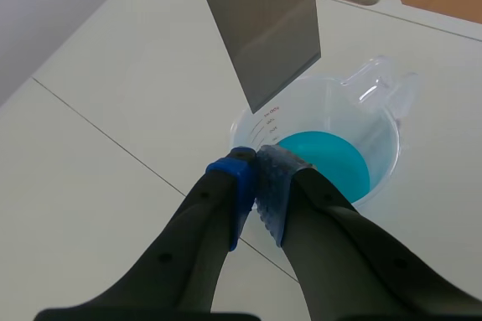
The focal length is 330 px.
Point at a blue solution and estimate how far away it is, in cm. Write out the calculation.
Location: (327, 164)
Edges: (299, 132), (370, 188)
Size in the image = sqrt((370 - 299)^2 + (188 - 132)^2) = 90 px
Actual size ≈ 6.6 cm
Distance from the camera = focal length * actual size / size in the image = 330 * 6.6 / 90 = 24.2 cm
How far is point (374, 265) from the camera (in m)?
0.07
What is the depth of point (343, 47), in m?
0.32
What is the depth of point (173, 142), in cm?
32.4
